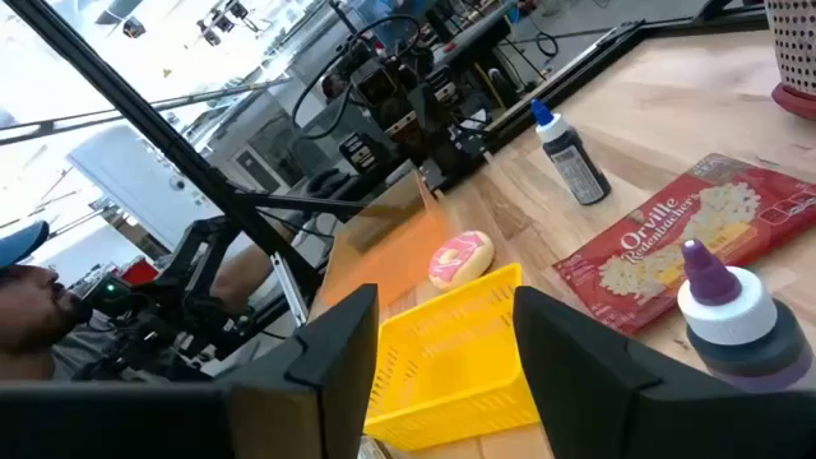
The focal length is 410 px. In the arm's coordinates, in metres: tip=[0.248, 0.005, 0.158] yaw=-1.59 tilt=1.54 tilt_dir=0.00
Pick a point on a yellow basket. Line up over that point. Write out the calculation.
Yellow basket: at (429, 412)
Going straight down, the gripper lands: below the picture
Gap right in the picture ≈ -0.099 m
Gap up in the picture ≈ 0.120 m
Picture right, in the arm's axes = (cos(yaw), sin(yaw)) = (cos(-1.59), sin(-1.59)) = (-0.019, -1.000)
Picture up, in the arm's axes = (-sin(yaw), cos(yaw)) = (1.000, -0.019)
Move = gap right × picture right + gap up × picture up = -0.099 × (-0.019, -1.000) + 0.120 × (1.000, -0.019) = (0.122, 0.097) m
New position = tip + move = (0.248, 0.005) + (0.122, 0.097) = (0.370, 0.102) m
Distance to move = √(0.122² + 0.097²) = 0.156 m
Lined up to begin with (within 0.02 m)? 0.156 ≥ 0.02, so no
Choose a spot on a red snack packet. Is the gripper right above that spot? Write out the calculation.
Red snack packet: at (735, 204)
Going straight down, the gripper lands: below the picture
Gap right in the picture ≈ 0.149 m
Gap up in the picture ≈ 0.174 m
Picture right, in the arm's axes = (cos(yaw), sin(yaw)) = (cos(-1.59), sin(-1.59)) = (-0.019, -1.000)
Picture up, in the arm's axes = (-sin(yaw), cos(yaw)) = (1.000, -0.019)
Move = gap right × picture right + gap up × picture up = 0.149 × (-0.019, -1.000) + 0.174 × (1.000, -0.019) = (0.171, -0.152) m
New position = tip + move = (0.248, 0.005) + (0.171, -0.152) = (0.419, -0.147) m
Distance to move = √(0.171² + (-0.152)²) = 0.229 m
Lined up (within 0.02 m)? 0.229 ≥ 0.02, so no
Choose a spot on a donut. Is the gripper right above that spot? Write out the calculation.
Donut: at (463, 256)
Going straight down, the gripper lands: below the picture
Gap right in the picture ≈ -0.049 m
Gap up in the picture ≈ 0.317 m
Picture right, in the arm's axes = (cos(yaw), sin(yaw)) = (cos(-1.59), sin(-1.59)) = (-0.019, -1.000)
Picture up, in the arm's axes = (-sin(yaw), cos(yaw)) = (1.000, -0.019)
Move = gap right × picture right + gap up × picture up = -0.049 × (-0.019, -1.000) + 0.317 × (1.000, -0.019) = (0.318, 0.043) m
New position = tip + move = (0.248, 0.005) + (0.318, 0.043) = (0.566, 0.048) m
Distance to move = √(0.318² + 0.043²) = 0.321 m
Lined up (within 0.02 m)? 0.321 ≥ 0.02, so no
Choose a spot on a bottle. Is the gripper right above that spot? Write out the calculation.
Bottle: at (588, 184)
Going straight down, the gripper lands: below the picture
Gap right in the picture ≈ 0.098 m
Gap up in the picture ≈ 0.303 m
Picture right, in the arm's axes = (cos(yaw), sin(yaw)) = (cos(-1.59), sin(-1.59)) = (-0.019, -1.000)
Picture up, in the arm's axes = (-sin(yaw), cos(yaw)) = (1.000, -0.019)
Move = gap right × picture right + gap up × picture up = 0.098 × (-0.019, -1.000) + 0.303 × (1.000, -0.019) = (0.301, -0.104) m
New position = tip + move = (0.248, 0.005) + (0.301, -0.104) = (0.549, -0.099) m
Distance to move = √(0.301² + (-0.104)²) = 0.318 m
Lined up (within 0.02 m)? 0.318 ≥ 0.02, so no
